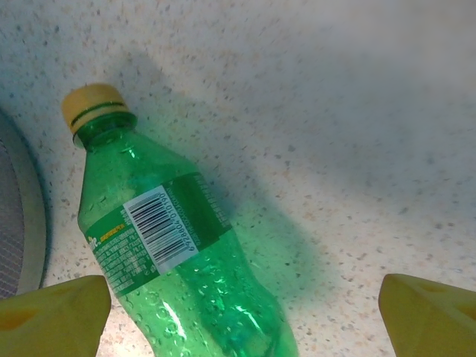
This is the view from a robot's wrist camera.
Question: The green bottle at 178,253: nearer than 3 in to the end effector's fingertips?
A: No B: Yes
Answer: B

